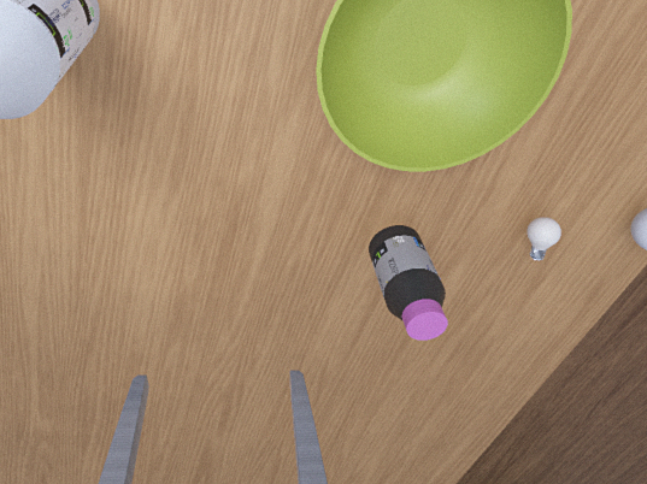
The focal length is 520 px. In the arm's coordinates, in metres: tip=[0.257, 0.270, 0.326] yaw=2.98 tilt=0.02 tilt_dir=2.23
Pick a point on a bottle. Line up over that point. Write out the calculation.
Bottle: pixel (1, 51)
Going straight down, the gripper lands at: (228, 44)
Gap right in the image: about -0.094 m
Gap up in the image: about 0.038 m
Image right, in the arm's axes = (cos(yaw), sin(yaw)) = (cos(2.98), sin(2.98)) = (-0.987, 0.161)
Image up, in the arm's axes = (-sin(yaw), cos(yaw)) = (-0.161, -0.987)
Move = gap right * image right + gap up * image up = -0.094 * (-0.987, 0.161) + 0.038 * (-0.161, -0.987) = (0.087, -0.053) m
Target = tip + move = (0.257, 0.270) + (0.087, -0.053) = (0.344, 0.217) m
Length of the move = sqrt(0.087^2 + (-0.053)^2) = 0.102 m
Lined up already (within 0.02 m)? 0.102 >= 0.02, so no
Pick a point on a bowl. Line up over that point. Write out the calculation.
Bowl: pixel (443, 46)
Going straight down, the gripper lands at: (228, 44)
Gap right in the image: about 0.146 m
Gap up in the image: about -0.005 m
Image right, in the arm's axes = (cos(yaw), sin(yaw)) = (cos(2.98), sin(2.98)) = (-0.987, 0.161)
Image up, in the arm's axes = (-sin(yaw), cos(yaw)) = (-0.161, -0.987)
Move = gap right * image right + gap up * image up = 0.146 * (-0.987, 0.161) + (-0.005) * (-0.161, -0.987) = (-0.143, 0.028) m
Target = tip + move = (0.257, 0.270) + (-0.143, 0.028) = (0.114, 0.298) m
Length of the move = sqrt((-0.143)^2 + 0.028^2) = 0.146 m
Lined up already (within 0.02 m)? 0.146 >= 0.02, so no
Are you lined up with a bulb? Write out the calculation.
Bulb: pixel (542, 236)
Going straight down, the gripper lands at: (228, 44)
Gap right in the image: about 0.252 m
Gap up in the image: about -0.159 m
Image right, in the arm's axes = (cos(yaw), sin(yaw)) = (cos(2.98), sin(2.98)) = (-0.987, 0.161)
Image up, in the arm's axes = (-sin(yaw), cos(yaw)) = (-0.161, -0.987)
Move = gap right * image right + gap up * image up = 0.252 * (-0.987, 0.161) + (-0.159) * (-0.161, -0.987) = (-0.223, 0.198) m
Target = tip + move = (0.257, 0.270) + (-0.223, 0.198) = (0.034, 0.468) m
Length of the move = sqrt((-0.223)^2 + 0.198^2) = 0.298 m
Lined up (within 0.02 m)? 0.298 >= 0.02, so no
